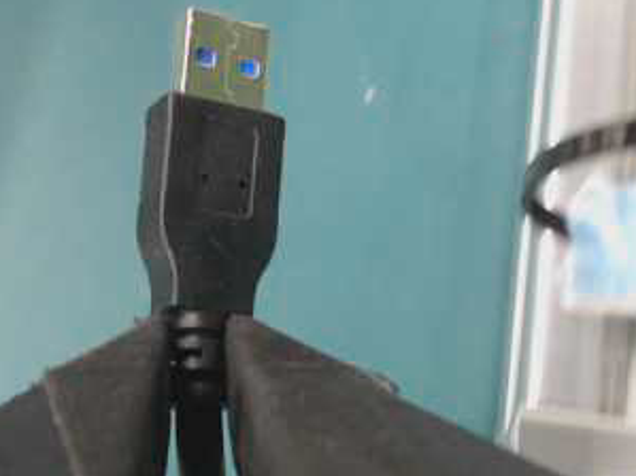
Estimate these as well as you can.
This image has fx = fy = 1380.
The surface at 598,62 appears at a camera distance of 230 mm.
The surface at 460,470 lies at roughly 94 mm from the camera.
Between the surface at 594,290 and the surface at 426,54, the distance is 71 mm.
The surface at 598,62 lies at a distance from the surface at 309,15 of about 60 mm.
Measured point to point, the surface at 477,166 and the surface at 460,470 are 162 mm apart.
